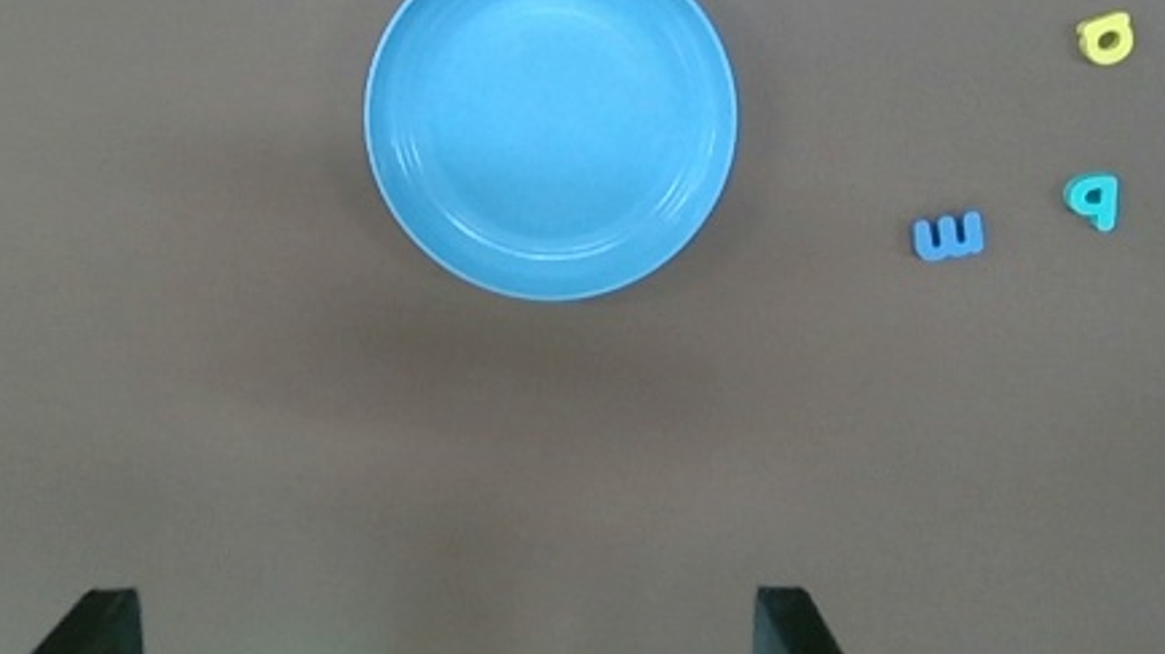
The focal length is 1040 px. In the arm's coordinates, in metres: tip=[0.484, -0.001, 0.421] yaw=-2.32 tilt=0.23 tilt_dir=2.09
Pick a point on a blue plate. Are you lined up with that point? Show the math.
Blue plate: pixel (553, 84)
Where the gripper would land: (550, 95)
Offset right in the image ≈ 0.002 m
Offset up in the image ≈ 0.006 m
Image right, in the arm's axes = (cos(yaw), sin(yaw)) = (cos(-2.32), sin(-2.32)) = (-0.681, -0.732)
Image up, in the arm's axes = (-sin(yaw), cos(yaw)) = (0.732, -0.681)
Move = offset right * image right + offset up * image up = 0.002 * (-0.681, -0.732) + 0.006 * (0.732, -0.681) = (0.003, -0.006) m
Target = tip + move = (0.484, -0.001) + (0.003, -0.006) = (0.487, -0.007) m
Length of the move = sqrt(0.003^2 + (-0.006)^2) = 0.007 m
Lined up (within 0.02 m)? 0.007 < 0.02, so yes
